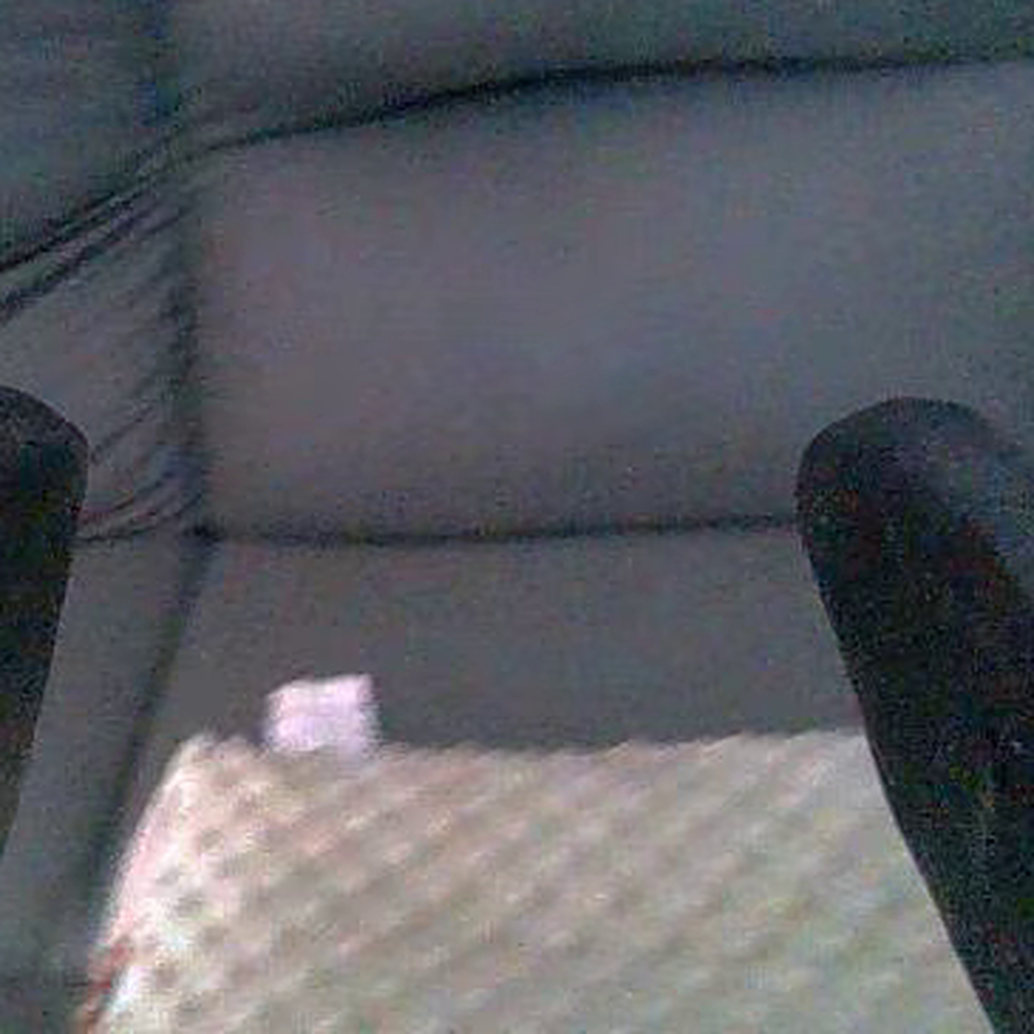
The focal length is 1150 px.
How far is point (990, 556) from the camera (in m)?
0.074
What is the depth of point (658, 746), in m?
0.492
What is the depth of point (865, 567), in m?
0.091
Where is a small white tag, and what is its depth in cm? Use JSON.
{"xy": [318, 715], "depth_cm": 57.0}
